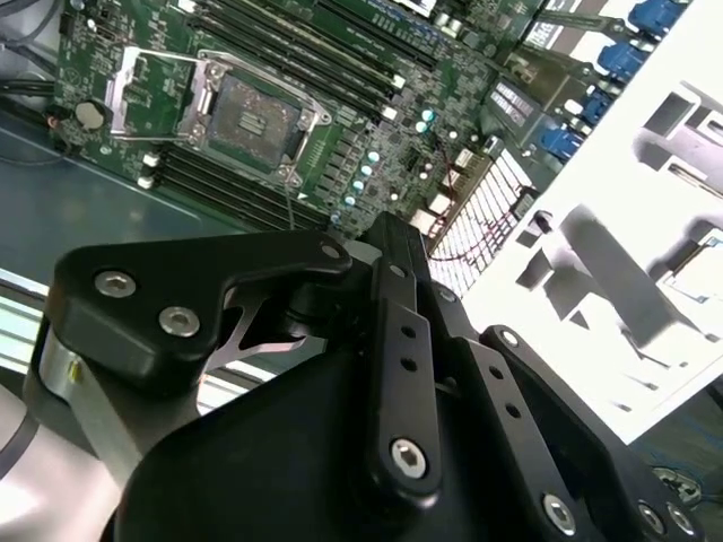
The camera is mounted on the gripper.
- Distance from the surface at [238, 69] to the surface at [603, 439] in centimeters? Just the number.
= 31.5
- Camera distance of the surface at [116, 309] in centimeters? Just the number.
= 7.2
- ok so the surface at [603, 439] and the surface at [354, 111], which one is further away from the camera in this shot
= surface at [354, 111]
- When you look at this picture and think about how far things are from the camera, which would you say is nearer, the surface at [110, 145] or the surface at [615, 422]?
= surface at [110, 145]
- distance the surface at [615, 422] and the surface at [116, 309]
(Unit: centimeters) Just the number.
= 58.9
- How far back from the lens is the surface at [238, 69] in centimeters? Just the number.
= 31.6
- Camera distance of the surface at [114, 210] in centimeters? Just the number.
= 33.2
